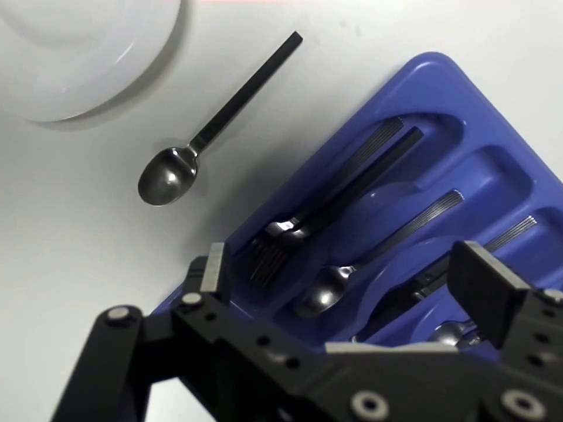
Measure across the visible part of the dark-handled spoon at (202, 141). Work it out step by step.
Actual size ≈ 18.5 cm
Endpoints: (144, 200), (298, 46)
Apparent size = √((298 - 144)² + (200 - 46)²) = 218 px
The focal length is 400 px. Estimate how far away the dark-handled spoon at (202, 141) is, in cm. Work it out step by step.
Distance = focal length · actual size / apparent size = 400 · 18.5 / 218 = 33.9 cm
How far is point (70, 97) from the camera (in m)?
0.33
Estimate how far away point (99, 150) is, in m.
0.37
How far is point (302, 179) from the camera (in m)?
0.31
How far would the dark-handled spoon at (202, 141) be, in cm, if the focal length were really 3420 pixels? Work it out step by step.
Distance = focal length · actual size / apparent size = 3420 · 18.5 / 218 = 290.2 cm
